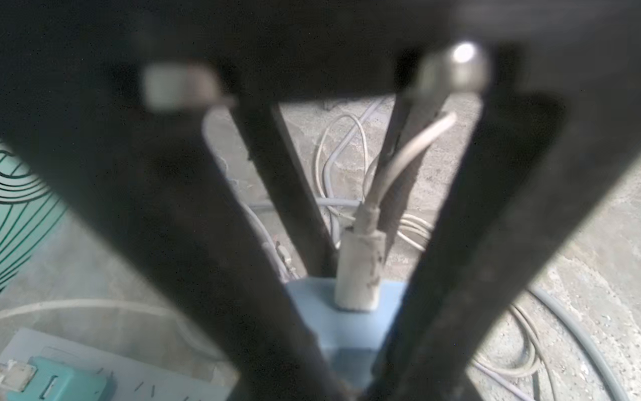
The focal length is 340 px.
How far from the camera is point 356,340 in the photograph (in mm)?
77

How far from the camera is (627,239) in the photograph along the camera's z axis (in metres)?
0.259

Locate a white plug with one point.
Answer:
[359, 277]

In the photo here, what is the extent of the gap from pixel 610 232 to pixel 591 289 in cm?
5.3

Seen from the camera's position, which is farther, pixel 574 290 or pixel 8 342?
pixel 8 342

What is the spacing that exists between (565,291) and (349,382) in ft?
0.868

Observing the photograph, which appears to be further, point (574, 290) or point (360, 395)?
point (574, 290)

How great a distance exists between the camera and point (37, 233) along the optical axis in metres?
0.449

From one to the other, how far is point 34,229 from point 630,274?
0.618 meters

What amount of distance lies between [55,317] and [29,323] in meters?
0.030

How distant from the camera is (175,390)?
11.37 inches

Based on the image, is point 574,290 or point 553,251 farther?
point 574,290

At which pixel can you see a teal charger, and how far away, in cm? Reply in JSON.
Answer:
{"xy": [57, 390], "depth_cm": 24.3}

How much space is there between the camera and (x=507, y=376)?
9.37 inches

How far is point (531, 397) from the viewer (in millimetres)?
228

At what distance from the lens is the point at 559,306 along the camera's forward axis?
0.249m

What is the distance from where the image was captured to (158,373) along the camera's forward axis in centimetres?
29.5

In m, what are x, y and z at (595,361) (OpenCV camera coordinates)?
(0.188, 0.102, 0.225)

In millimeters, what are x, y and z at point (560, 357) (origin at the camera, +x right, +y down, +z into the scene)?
(169, 102, 234)
